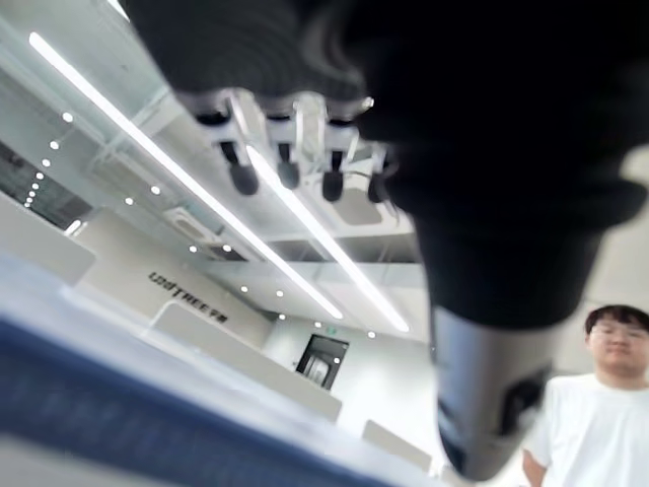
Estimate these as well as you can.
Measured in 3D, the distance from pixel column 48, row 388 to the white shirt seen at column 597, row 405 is 1.200 m.
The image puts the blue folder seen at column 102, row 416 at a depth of 0.039 m.
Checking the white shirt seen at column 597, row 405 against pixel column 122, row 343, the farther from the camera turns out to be the white shirt seen at column 597, row 405.
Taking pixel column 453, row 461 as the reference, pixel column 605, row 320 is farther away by 0.766 m.
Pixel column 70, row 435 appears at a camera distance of 0.037 m.
